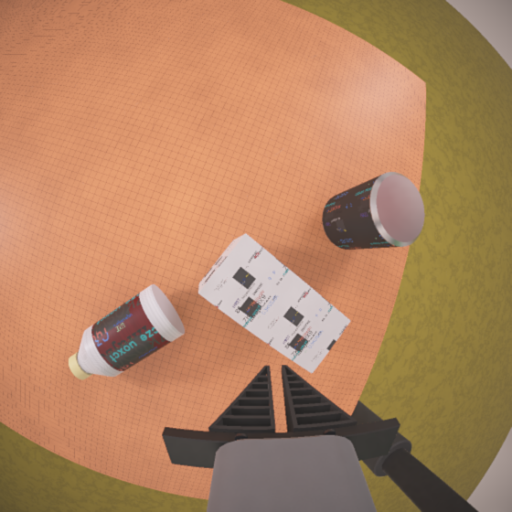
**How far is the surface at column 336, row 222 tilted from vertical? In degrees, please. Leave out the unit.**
0

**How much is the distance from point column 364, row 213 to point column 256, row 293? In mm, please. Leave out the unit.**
123

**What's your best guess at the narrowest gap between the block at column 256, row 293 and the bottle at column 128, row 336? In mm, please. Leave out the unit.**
40

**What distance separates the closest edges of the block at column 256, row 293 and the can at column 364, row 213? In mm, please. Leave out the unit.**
75

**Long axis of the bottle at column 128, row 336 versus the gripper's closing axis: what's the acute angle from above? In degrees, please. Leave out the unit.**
32

